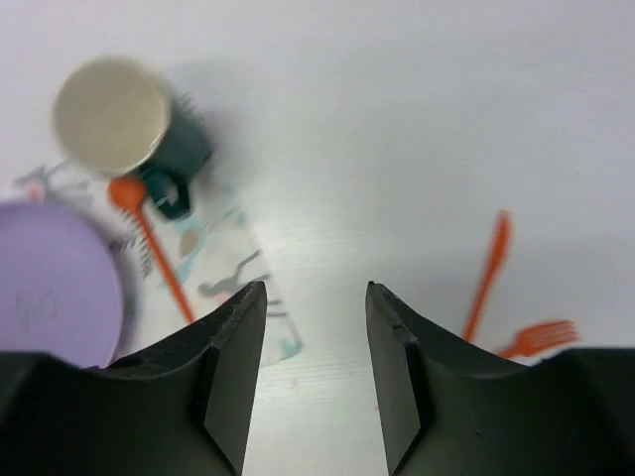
(1) For someone being photographed and looking back at this camera, is the mug on their right or left?
Solution: right
(2) If the camera rolled a half turn around its lens axis, which side of the image would the mug be on, left or right?
Solution: right
